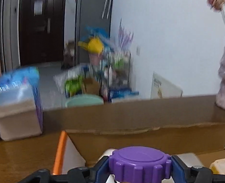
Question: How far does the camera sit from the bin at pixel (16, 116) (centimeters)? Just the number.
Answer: 32.7

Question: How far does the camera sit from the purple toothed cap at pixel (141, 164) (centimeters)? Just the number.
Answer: 11.4

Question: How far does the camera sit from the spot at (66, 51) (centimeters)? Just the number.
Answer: 409.1

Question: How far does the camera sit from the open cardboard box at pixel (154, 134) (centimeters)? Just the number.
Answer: 27.6

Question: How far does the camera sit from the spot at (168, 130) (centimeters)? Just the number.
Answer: 27.7

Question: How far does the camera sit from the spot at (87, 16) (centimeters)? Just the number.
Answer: 269.0

